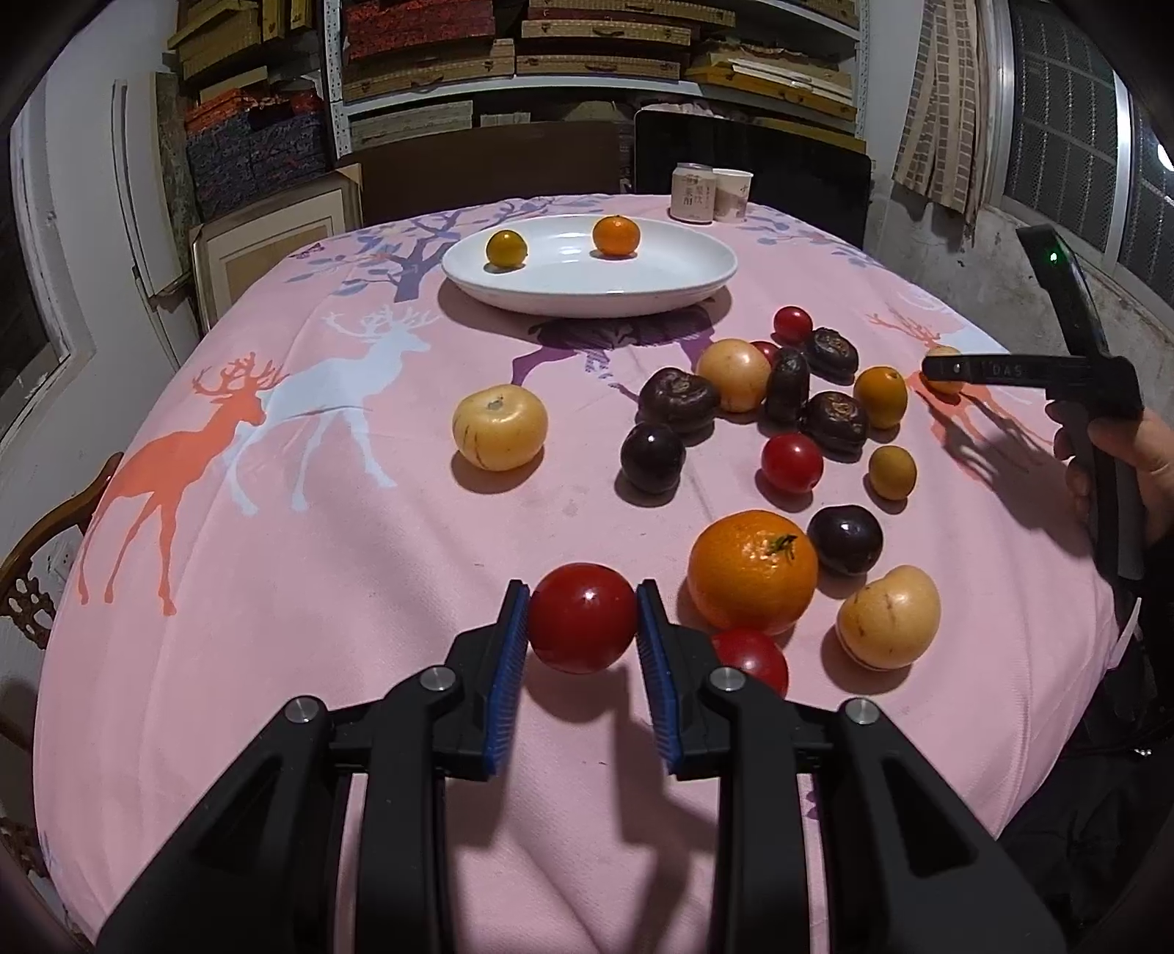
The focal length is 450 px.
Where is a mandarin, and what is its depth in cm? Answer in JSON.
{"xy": [615, 235], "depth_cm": 39.0}
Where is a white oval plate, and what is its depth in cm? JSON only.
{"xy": [683, 287], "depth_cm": 27.9}
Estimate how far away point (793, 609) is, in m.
0.131
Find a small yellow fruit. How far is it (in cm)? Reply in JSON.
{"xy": [507, 248], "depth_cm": 36.9}
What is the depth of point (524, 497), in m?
0.199
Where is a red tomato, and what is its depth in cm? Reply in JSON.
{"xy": [582, 617], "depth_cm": 10.8}
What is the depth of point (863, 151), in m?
1.155
